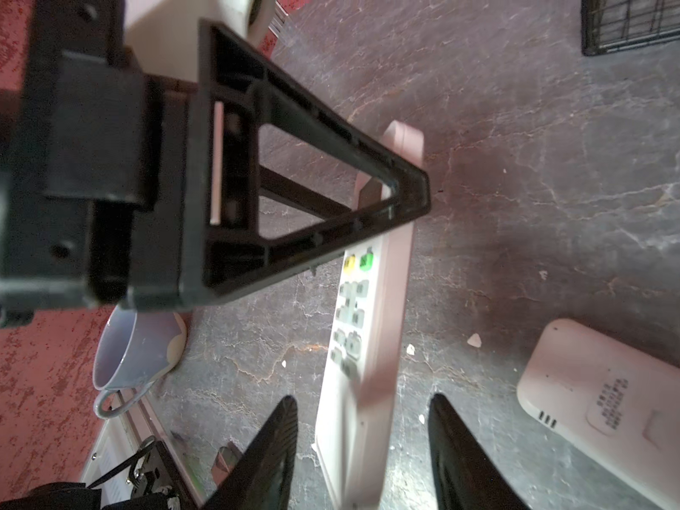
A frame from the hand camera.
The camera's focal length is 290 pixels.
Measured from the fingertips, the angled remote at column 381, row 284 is 4 centimetres away.
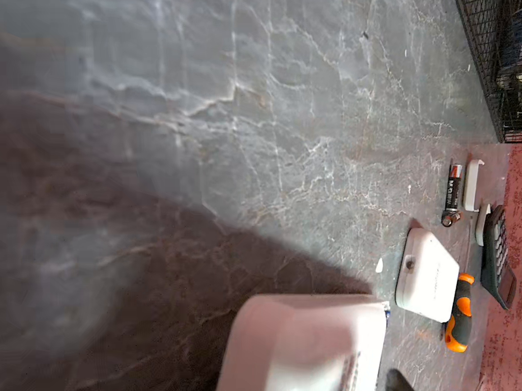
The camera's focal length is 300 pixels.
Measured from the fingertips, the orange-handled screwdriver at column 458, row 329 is 28 centimetres away.
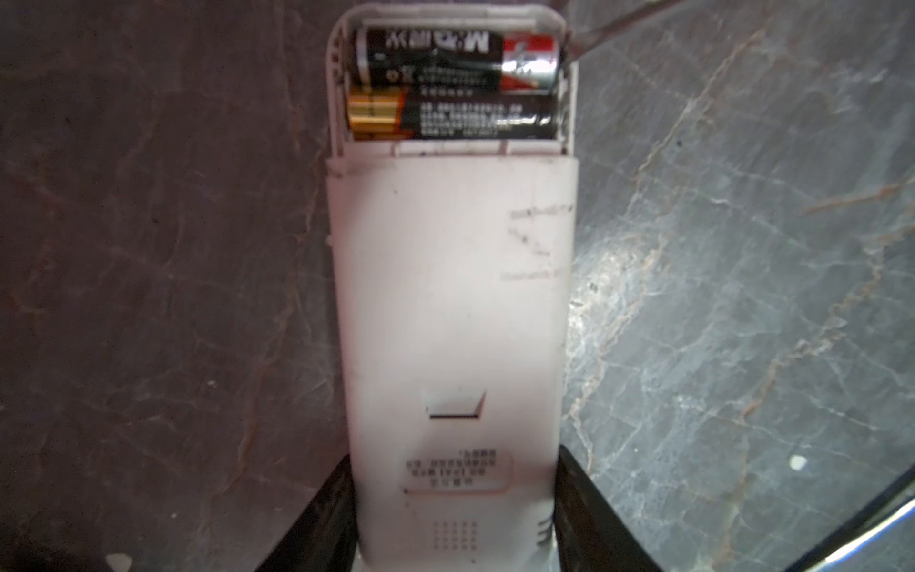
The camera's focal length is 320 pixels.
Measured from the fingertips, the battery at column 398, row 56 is 10 centimetres away.
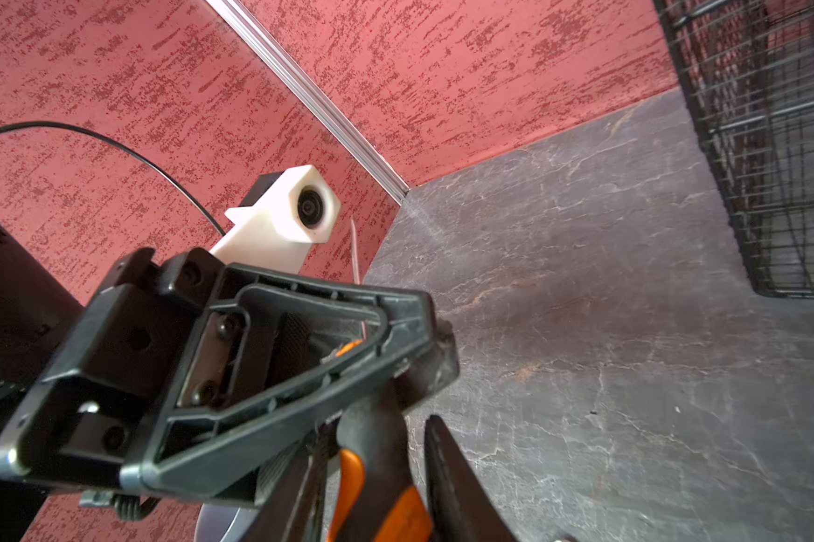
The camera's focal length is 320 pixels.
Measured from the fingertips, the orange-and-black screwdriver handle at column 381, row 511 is 3 centimetres away.
